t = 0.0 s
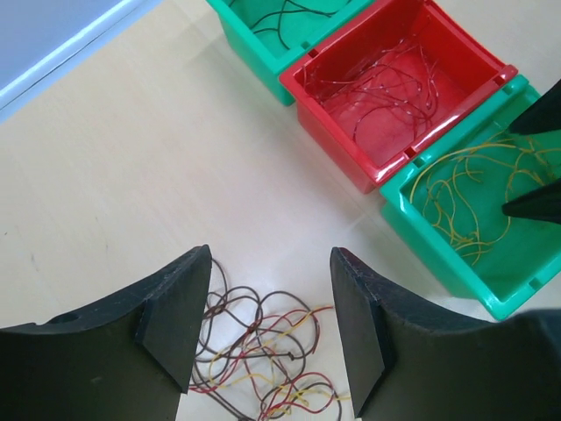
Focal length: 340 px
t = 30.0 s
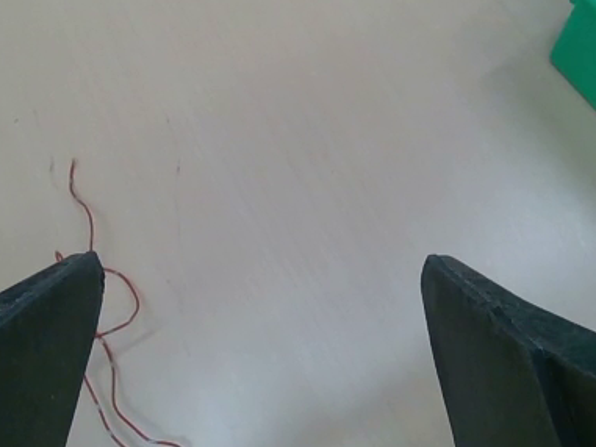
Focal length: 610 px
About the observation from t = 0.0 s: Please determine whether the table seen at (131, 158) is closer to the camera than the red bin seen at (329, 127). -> No.
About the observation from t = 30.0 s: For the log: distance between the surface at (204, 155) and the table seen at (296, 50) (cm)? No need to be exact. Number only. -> 8
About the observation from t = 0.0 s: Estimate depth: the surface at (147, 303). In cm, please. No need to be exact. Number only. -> 8
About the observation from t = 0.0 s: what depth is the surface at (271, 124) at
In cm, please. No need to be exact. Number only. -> 35
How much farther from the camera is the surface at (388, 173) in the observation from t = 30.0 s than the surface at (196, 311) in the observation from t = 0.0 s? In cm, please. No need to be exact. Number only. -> 22
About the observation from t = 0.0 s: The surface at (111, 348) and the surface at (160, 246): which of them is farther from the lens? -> surface at (160, 246)
